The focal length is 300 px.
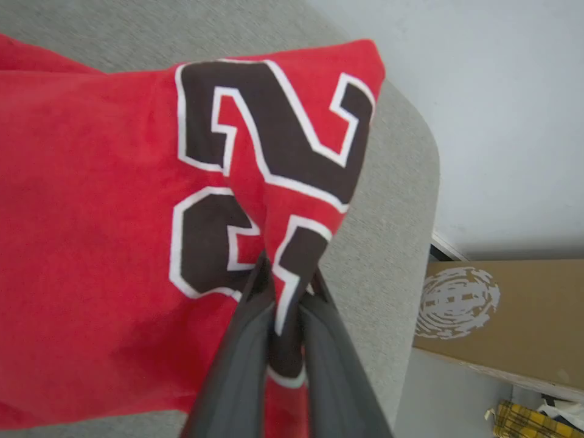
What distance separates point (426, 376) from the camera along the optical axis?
32.71 inches

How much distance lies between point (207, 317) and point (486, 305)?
75.3cm

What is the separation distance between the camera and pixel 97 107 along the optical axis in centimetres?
12.0

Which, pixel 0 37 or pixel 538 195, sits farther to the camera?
pixel 538 195

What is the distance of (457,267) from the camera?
77.2cm

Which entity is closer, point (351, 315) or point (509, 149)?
point (351, 315)

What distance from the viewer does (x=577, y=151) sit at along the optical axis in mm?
427

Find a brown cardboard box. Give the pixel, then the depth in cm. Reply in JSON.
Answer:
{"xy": [544, 310], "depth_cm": 60.0}

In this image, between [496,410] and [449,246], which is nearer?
[449,246]

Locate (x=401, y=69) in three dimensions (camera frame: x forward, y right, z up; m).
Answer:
(0.420, 0.153, 0.209)

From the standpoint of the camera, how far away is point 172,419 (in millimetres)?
159

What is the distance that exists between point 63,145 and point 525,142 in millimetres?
560

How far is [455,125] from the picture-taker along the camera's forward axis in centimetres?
46.9

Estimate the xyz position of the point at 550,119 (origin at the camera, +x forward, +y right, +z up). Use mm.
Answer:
(401, 349, 135)

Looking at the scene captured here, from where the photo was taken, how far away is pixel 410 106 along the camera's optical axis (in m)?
0.365

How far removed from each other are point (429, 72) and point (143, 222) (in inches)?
16.91

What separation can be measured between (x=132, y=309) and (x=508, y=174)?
60.4cm

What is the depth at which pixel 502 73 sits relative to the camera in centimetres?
37.2
